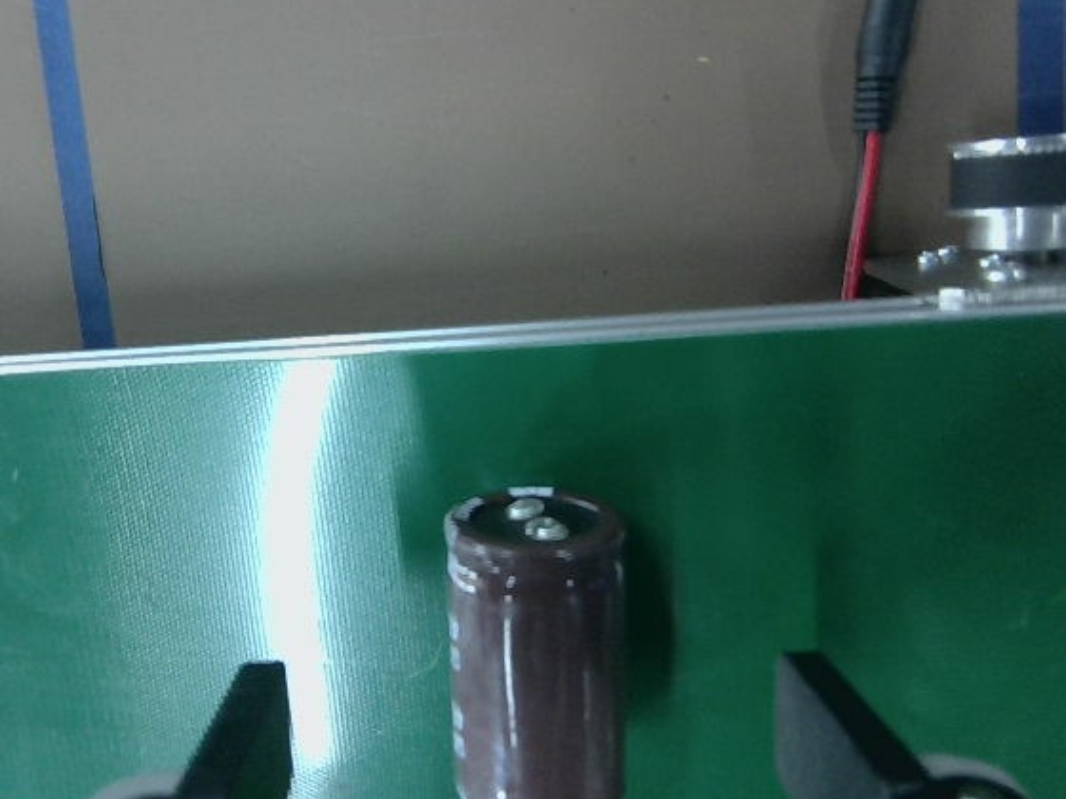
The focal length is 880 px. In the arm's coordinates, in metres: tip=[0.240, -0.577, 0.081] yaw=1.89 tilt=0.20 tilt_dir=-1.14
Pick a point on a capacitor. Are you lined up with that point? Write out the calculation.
Capacitor: pixel (537, 662)
Spot straight below the gripper: (528, 682)
Offset right in the picture ≈ 0.003 m
Offset up in the picture ≈ 0.009 m
Picture right, in the arm's axes = (cos(yaw), sin(yaw)) = (cos(1.89), sin(1.89)) = (-0.314, 0.949)
Picture up, in the arm's axes = (-sin(yaw), cos(yaw)) = (-0.949, -0.314)
Move = offset right × picture right + offset up × picture up = 0.003 × (-0.314, 0.949) + 0.009 × (-0.949, -0.314) = (-0.009, 0.000) m
Goal = tip + move = (0.240, -0.577) + (-0.009, 0.000) = (0.231, -0.577) m
Distance to move = √((-0.009)² + 0.000²) = 0.009 m
Lined up (within 0.02 m)? 0.009 < 0.02, so yes
